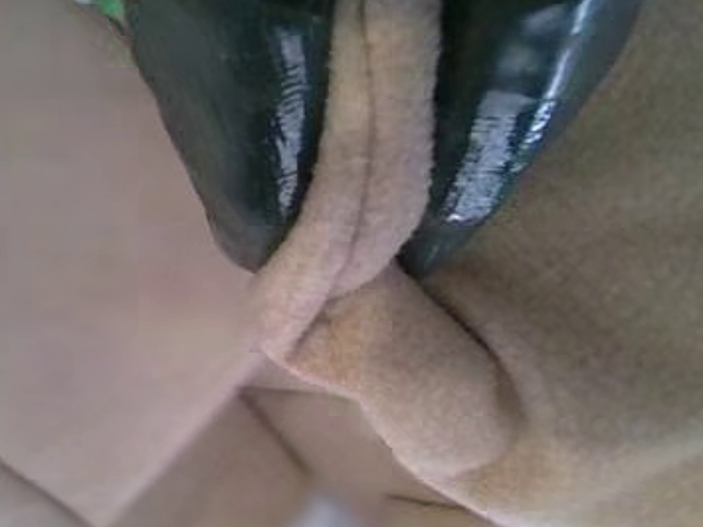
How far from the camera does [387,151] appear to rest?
6.7 centimetres

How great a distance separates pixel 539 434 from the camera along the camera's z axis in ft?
0.352

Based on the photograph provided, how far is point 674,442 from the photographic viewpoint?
0.112 meters

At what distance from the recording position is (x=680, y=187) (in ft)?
0.355

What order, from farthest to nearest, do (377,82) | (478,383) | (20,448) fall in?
(20,448)
(478,383)
(377,82)

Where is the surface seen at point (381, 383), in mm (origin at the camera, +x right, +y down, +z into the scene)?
(4, 14, 96)

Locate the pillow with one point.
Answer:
(664, 302)

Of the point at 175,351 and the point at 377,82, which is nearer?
the point at 377,82

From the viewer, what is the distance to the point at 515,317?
0.346 feet

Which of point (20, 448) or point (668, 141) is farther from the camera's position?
point (20, 448)

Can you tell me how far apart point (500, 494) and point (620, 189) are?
56mm

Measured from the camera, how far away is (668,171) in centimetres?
10.8

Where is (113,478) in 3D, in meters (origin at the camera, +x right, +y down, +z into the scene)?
(-0.281, 0.257, 0.919)

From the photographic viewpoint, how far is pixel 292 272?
8.0 cm

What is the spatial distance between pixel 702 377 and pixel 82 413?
2.798 feet

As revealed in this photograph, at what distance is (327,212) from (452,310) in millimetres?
42

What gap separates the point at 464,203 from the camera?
2.92 inches
